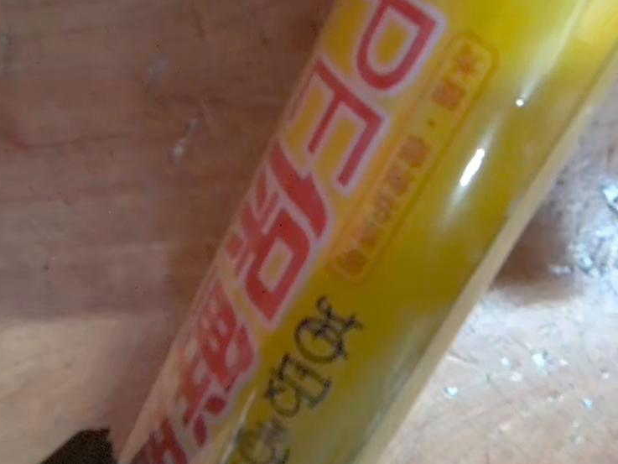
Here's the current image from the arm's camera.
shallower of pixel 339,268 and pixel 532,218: Pixel 339,268
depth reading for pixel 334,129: 7.5 cm
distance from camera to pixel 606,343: 12.1 cm
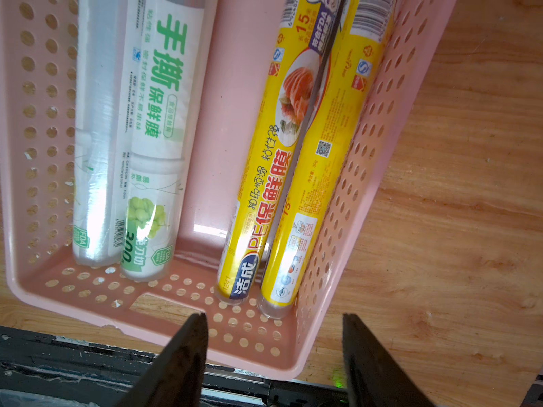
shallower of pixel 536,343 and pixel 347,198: Pixel 347,198
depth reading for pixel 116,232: 23.1 cm
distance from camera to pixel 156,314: 21.4 cm
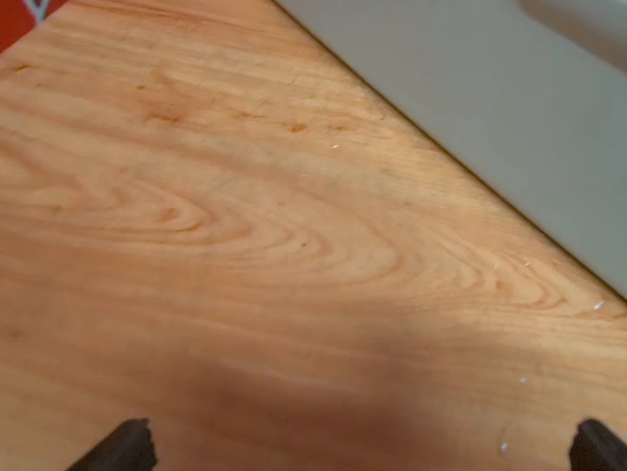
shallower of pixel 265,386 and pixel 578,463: Pixel 578,463
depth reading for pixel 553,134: 15.5 cm
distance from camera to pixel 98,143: 22.5 cm
